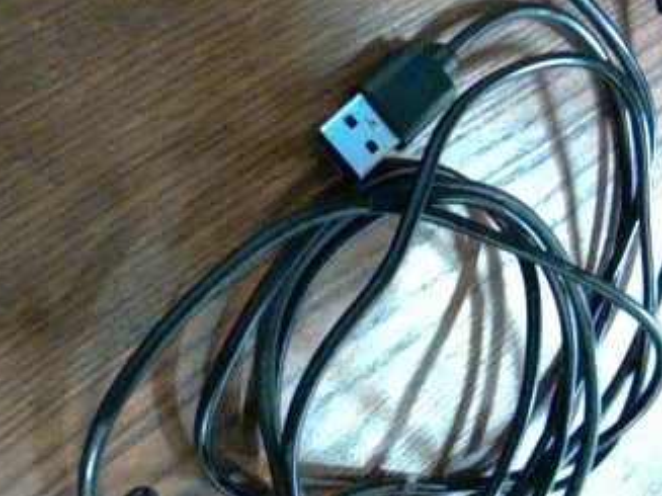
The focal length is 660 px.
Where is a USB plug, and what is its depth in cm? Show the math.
Pixel: (401, 100)
Opposite edges: (363, 85), (415, 137)
Apparent span = √((415 − 363)² + (137 − 85)²) = 74 px
Real span ≈ 1.5 cm
Distance from the camera = focal length × real span / apparent span = 660 × 1.5 / 74 = 13.4 cm
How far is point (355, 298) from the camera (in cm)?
14.1
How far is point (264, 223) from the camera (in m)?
0.126
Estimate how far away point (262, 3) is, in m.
0.116
